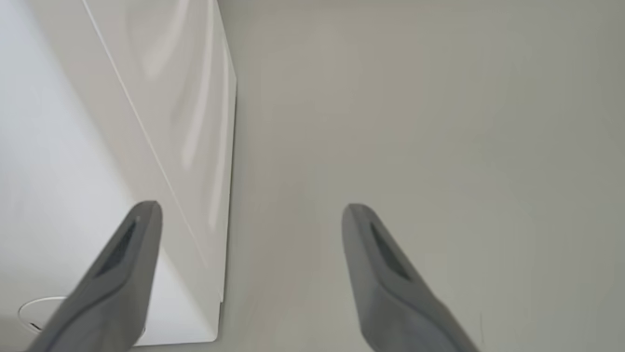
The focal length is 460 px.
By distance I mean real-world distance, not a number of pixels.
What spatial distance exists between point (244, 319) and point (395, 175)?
231 millimetres

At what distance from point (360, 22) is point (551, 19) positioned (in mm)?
270

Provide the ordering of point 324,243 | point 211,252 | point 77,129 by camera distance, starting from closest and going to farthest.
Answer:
point 77,129 < point 211,252 < point 324,243

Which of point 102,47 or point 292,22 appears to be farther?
point 292,22

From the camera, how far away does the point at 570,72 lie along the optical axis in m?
0.611

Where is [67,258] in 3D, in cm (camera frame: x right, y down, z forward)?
(-16.8, 5.8, 29.7)

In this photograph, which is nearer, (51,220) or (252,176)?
(51,220)

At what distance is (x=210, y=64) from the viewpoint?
48.7 cm

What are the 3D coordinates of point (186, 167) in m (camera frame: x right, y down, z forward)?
(-0.101, -0.007, 0.359)

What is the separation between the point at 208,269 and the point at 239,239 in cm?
10.3

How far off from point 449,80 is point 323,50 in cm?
19.1

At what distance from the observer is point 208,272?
399 millimetres

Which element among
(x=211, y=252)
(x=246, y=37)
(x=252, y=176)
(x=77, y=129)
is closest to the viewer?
(x=77, y=129)

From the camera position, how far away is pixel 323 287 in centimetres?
46.0

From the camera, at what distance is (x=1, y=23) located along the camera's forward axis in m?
0.162

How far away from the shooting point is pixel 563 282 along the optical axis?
441 mm

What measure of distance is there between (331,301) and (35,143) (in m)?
0.314

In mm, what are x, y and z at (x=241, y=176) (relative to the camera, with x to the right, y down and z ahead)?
(-86, 1, 558)

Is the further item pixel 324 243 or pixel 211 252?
pixel 324 243

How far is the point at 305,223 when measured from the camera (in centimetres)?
50.8

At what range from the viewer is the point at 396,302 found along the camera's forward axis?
80 mm

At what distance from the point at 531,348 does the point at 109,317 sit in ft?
1.363

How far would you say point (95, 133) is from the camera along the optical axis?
21.7cm
